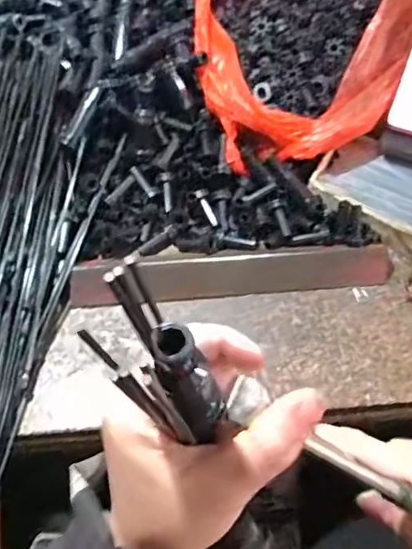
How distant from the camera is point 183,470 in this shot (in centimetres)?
21.6

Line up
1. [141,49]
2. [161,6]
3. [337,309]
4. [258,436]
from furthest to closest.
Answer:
1. [161,6]
2. [141,49]
3. [337,309]
4. [258,436]

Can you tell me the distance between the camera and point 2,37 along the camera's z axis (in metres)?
0.581

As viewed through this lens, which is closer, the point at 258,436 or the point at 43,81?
the point at 258,436

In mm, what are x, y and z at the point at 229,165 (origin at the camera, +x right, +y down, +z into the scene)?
(23, -103, 551)

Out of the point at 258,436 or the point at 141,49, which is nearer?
the point at 258,436

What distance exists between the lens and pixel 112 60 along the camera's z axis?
0.552 metres

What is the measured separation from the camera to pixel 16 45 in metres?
0.581

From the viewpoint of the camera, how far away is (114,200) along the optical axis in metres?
0.546

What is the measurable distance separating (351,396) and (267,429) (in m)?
0.288

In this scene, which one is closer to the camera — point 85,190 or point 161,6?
point 85,190

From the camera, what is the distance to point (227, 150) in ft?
1.808

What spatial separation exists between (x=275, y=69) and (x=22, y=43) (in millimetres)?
253

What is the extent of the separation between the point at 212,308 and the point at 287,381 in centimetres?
9.6

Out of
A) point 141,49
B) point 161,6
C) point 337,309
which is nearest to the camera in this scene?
point 337,309

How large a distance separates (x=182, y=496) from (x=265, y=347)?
28.7 centimetres

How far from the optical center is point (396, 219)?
0.539 metres

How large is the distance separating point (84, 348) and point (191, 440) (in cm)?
29.2

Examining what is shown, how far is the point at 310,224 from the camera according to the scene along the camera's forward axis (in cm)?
53.8

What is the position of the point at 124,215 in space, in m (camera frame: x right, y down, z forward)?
(-0.077, -0.054, 0.542)

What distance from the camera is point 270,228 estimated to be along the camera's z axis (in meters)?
0.540

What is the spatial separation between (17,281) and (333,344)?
277mm

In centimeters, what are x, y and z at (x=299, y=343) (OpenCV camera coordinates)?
(8.3, 6.2, 50.1)
